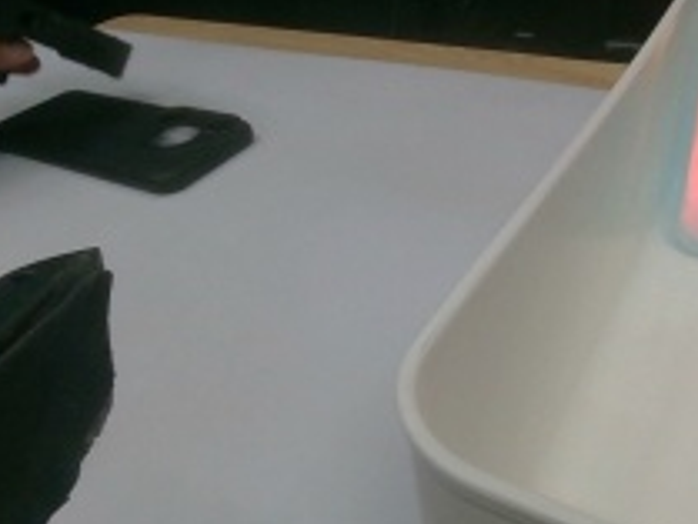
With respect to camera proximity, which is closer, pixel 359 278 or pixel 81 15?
pixel 359 278

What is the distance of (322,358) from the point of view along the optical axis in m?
0.261

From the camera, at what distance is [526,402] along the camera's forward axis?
0.614 ft

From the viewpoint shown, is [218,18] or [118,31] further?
[218,18]

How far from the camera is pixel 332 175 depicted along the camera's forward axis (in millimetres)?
373

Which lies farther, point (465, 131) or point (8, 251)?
point (465, 131)

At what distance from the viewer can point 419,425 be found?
10.7 cm

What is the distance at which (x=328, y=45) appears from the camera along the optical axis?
23.61 inches

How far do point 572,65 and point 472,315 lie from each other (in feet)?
1.433

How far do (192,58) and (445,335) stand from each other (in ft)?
1.569

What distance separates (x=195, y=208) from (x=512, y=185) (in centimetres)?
15.5

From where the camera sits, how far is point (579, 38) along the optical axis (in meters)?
1.777

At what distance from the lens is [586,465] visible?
0.213m

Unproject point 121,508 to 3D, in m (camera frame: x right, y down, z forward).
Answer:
(-0.068, 0.073, 0.216)

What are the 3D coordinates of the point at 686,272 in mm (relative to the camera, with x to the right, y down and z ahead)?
(130, 4, 280)

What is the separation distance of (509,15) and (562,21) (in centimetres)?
29.4

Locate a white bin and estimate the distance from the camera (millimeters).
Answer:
(505,335), 157 millimeters

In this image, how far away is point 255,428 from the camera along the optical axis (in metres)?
0.237
